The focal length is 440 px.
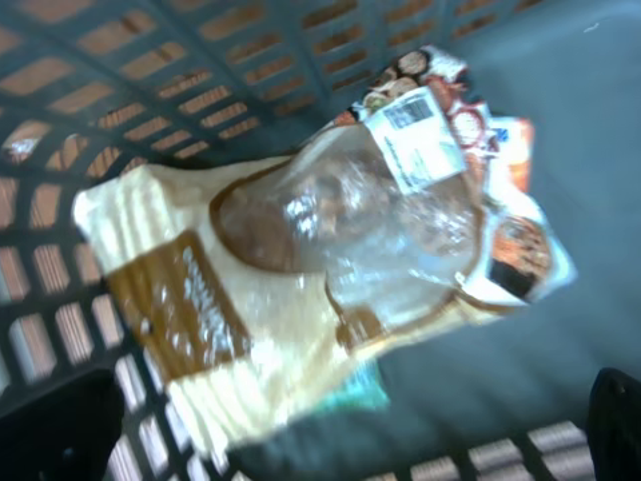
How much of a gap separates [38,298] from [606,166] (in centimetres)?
31.3

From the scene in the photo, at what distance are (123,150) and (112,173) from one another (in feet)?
0.050

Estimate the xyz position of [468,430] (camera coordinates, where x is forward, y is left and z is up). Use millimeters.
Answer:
(267, -93, -119)

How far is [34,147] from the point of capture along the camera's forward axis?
192mm

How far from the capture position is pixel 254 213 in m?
0.226

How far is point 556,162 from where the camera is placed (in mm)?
257

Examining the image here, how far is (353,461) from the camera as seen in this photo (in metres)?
0.281

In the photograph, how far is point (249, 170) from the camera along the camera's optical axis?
9.81 inches

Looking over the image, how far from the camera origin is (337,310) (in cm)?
21.8

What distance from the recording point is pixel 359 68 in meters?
0.241

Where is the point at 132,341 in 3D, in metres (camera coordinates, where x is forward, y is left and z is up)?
(0.246, 0.105, -0.057)

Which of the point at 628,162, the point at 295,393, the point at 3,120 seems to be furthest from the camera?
the point at 628,162

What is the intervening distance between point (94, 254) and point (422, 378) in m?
0.208

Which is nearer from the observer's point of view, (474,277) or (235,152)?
(474,277)

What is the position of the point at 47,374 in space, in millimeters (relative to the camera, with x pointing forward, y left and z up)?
(194, 121, -59)

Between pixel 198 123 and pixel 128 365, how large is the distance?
13.7 centimetres

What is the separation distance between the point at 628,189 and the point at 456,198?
0.391 feet

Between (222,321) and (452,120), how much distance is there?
15.3 centimetres

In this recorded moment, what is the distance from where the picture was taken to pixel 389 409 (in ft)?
0.914

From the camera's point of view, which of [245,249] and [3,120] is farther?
[245,249]

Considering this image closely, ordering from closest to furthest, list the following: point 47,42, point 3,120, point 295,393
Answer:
point 47,42 → point 3,120 → point 295,393

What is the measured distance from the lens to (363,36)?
0.211 m
